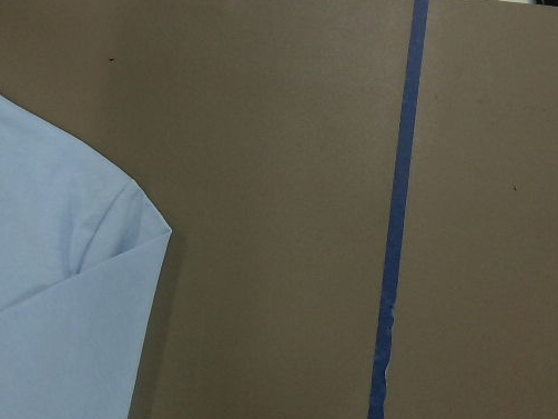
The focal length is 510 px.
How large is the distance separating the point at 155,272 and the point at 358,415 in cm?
15.9

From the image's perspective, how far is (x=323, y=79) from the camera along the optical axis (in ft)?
1.191

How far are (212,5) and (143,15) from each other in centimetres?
5.1

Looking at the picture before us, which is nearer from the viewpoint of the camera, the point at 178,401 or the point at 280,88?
the point at 178,401

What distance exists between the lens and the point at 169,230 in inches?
13.62

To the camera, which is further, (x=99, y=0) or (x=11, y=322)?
(x=99, y=0)

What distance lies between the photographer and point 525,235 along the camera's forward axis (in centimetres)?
34.9

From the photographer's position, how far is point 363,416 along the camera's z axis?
0.332 meters

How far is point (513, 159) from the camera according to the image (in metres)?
0.356

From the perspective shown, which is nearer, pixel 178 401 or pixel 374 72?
pixel 178 401

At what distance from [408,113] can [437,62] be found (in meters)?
0.043

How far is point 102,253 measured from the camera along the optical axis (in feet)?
1.128

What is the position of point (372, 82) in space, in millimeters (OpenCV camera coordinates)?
(66, -89, 363)

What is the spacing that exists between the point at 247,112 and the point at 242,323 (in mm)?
145

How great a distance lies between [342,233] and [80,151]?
0.190 metres

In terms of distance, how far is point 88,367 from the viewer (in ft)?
1.093

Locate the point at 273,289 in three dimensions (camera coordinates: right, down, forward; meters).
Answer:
(-0.004, 0.053, 0.342)

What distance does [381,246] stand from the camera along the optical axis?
1.139 feet

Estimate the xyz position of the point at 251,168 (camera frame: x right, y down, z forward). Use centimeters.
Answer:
(-1.9, -2.8, 35.3)

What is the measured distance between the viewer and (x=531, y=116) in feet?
1.184

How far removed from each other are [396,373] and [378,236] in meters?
0.088
